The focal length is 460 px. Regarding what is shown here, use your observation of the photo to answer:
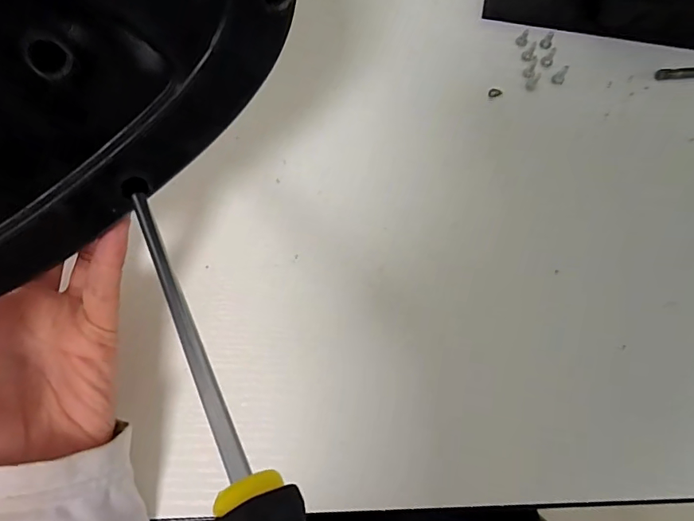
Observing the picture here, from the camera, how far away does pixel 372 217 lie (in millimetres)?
269

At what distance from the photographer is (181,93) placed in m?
0.154

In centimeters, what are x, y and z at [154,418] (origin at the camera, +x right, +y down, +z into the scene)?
(-10.1, 8.2, 23.3)

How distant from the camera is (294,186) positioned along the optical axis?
27.4cm

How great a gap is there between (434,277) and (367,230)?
0.047 meters

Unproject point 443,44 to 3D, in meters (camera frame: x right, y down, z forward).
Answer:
(0.064, -0.144, 0.309)

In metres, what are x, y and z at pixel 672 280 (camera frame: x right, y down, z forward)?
(0.181, 0.011, 0.267)

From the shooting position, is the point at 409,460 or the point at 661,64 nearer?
the point at 409,460

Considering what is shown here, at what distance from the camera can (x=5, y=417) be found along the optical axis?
17.5 centimetres

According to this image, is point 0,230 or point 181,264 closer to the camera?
point 0,230

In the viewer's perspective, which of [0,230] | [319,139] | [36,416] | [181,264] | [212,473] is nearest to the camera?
[0,230]

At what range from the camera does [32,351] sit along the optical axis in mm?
194

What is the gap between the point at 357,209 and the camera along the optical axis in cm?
27.1

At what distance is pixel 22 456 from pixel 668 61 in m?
0.408

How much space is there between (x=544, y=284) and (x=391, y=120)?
13.4 cm

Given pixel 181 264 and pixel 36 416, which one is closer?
pixel 36 416

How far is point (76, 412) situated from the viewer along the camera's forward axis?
0.186 metres

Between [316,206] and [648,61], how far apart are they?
0.763ft

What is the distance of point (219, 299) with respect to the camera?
0.254 meters

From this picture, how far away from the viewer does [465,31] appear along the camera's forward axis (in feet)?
1.022

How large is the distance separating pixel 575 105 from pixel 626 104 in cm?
3.2

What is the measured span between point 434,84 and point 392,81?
27mm

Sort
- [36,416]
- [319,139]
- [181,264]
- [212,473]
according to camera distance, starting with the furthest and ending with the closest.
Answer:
[319,139] > [181,264] > [212,473] > [36,416]
